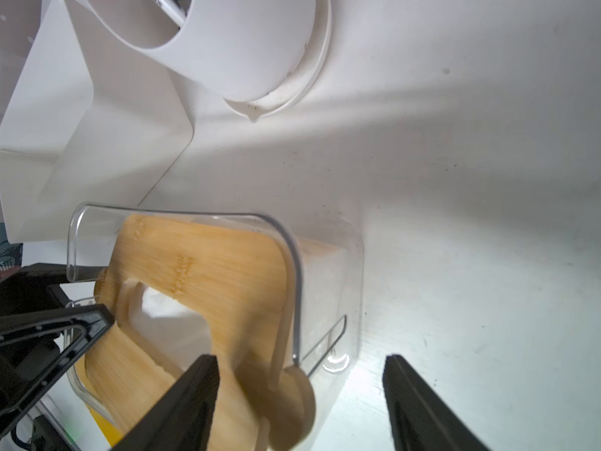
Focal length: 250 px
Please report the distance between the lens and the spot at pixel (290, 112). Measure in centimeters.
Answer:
Approximately 21.7 cm.
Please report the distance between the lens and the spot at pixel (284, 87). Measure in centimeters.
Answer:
Approximately 19.8 cm.
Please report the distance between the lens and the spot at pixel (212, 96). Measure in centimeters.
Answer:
Approximately 25.9 cm.
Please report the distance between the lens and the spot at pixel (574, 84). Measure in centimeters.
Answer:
Approximately 13.8 cm.
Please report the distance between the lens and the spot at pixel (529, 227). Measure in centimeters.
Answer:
Approximately 14.6 cm.
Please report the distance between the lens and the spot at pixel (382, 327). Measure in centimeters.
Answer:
Approximately 18.2 cm.
